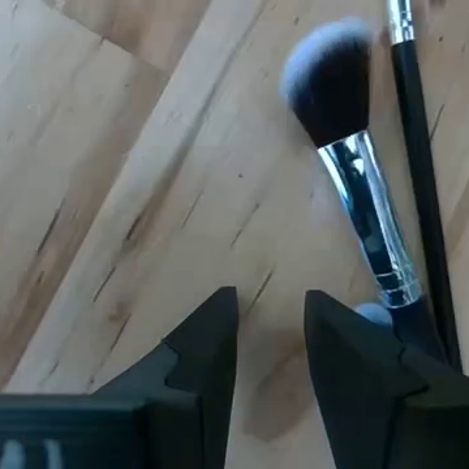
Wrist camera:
> If an object at the centre and the thinner brush at (418, 196) were listed from left to right, would the thinner brush at (418, 196) be listed before or after the centre object?
after
> If the photo were rotated 90 degrees clockwise, which would be further right: the ferrule at (391, 282) or the fluffy-headed brush at (348, 143)?
the fluffy-headed brush
> Would someone who claims the thinner brush at (418, 196) lies left of the image centre be mistaken?
yes
